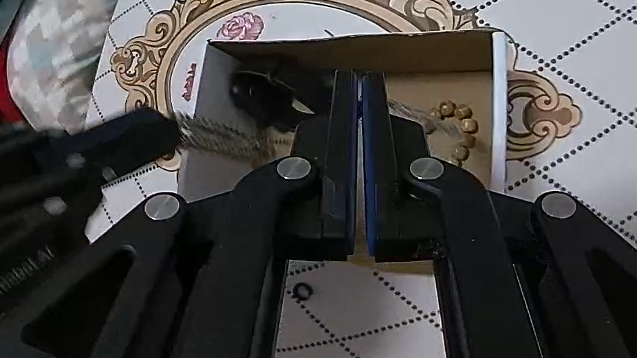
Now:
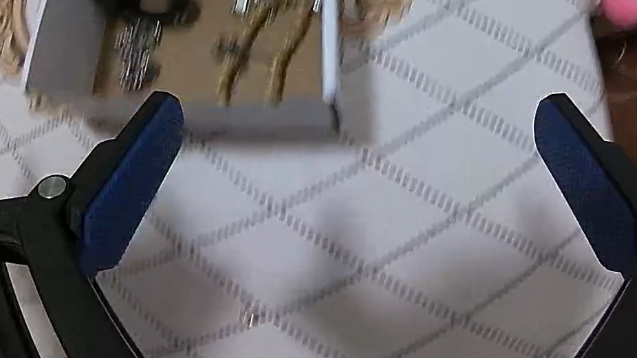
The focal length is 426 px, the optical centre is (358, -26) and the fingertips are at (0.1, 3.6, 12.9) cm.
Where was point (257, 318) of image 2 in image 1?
out of view
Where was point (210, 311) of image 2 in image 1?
out of view
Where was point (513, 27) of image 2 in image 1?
out of view
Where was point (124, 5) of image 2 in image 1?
[273, 118]
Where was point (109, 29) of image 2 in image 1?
[260, 138]
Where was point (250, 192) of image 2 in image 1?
[405, 297]
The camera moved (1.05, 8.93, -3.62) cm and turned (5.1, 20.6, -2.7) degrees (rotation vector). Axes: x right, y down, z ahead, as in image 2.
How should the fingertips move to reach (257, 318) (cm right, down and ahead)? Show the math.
Same point in image 1: out of view, so can't triangulate
Depth by eye ~ 17.5 cm
Right of the camera ~ -5.7 cm
Down from the camera ~ 19.3 cm
From the fingertips = (right, down, depth) - fingertips = (-5.7, 19.3, 17.5) - (0.1, 3.6, 12.9) = (-5.8, 15.7, 4.6) cm
Is that point where the fingertips would close? no
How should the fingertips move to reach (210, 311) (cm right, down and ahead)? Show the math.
Same point in image 1: out of view, so can't triangulate
Depth by eye ~ 17.6 cm
Right of the camera ~ -8.5 cm
Down from the camera ~ 19.4 cm
From the fingertips = (right, down, depth) - fingertips = (-8.5, 19.4, 17.6) - (0.1, 3.6, 12.9) = (-8.6, 15.8, 4.7) cm
Is that point where the fingertips would close? no
